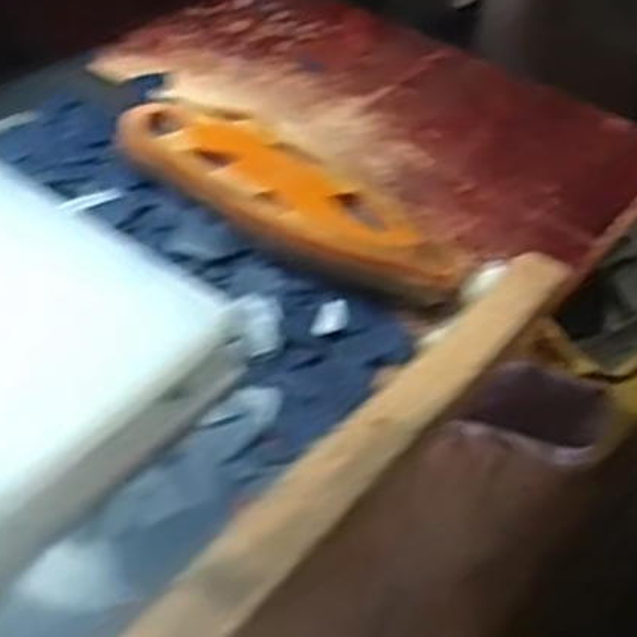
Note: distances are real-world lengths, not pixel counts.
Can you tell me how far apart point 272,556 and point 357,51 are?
0.52m

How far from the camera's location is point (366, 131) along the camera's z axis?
2.688 feet

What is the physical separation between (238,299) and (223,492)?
127mm

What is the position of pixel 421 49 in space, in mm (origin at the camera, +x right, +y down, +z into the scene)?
(89, -232, 934)

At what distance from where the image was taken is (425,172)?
777mm

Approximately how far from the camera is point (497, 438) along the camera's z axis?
0.99m

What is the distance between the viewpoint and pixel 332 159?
80.1cm

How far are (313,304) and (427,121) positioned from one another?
28.2cm

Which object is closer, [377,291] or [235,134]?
[377,291]

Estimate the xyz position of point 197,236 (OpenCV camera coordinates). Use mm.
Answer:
(-74, -50, 670)

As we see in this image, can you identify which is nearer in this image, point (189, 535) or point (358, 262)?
point (189, 535)

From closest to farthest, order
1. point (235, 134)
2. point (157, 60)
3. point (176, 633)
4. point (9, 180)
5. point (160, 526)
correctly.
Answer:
point (176, 633) → point (160, 526) → point (9, 180) → point (235, 134) → point (157, 60)

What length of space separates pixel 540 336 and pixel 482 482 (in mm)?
333

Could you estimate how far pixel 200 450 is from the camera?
0.57m

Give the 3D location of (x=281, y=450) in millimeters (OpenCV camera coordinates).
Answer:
(-20, 67, 585)

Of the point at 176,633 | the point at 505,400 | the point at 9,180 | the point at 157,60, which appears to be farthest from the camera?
the point at 505,400

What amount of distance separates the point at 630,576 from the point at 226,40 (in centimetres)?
66.2

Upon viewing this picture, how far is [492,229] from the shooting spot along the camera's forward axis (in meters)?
0.75

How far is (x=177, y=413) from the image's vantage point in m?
0.58

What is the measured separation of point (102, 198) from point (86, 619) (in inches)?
11.39

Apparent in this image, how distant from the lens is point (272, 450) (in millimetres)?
584

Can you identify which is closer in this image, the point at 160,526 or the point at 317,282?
the point at 160,526

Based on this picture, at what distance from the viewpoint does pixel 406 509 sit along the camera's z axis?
1002 millimetres
